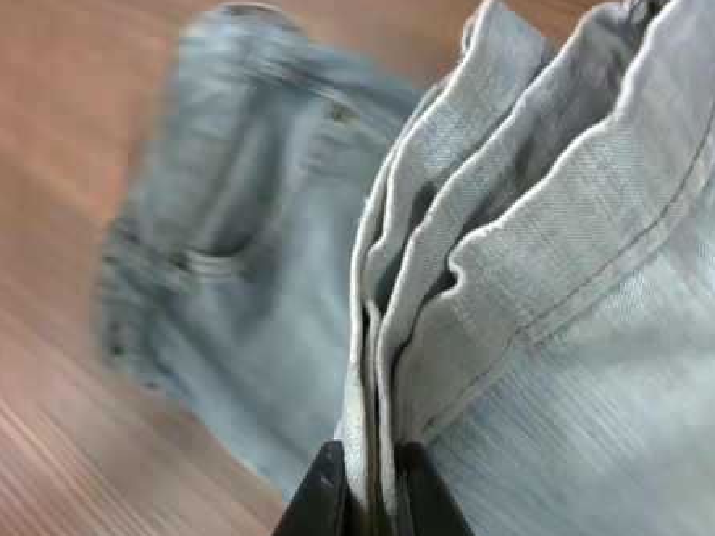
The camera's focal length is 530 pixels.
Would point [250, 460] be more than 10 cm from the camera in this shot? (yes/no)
yes
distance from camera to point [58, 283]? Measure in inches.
Point [58, 283] appears at a camera distance of 14 in.
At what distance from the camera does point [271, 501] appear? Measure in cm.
The estimated depth of point [271, 501] from the camera is 29 cm.
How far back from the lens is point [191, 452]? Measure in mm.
Point [191, 452] sits 306 mm from the camera.
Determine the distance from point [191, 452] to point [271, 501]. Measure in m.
The real-world distance between point [191, 452] and point [271, 501] is approximately 0.06 m.
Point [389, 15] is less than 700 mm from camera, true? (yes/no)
yes
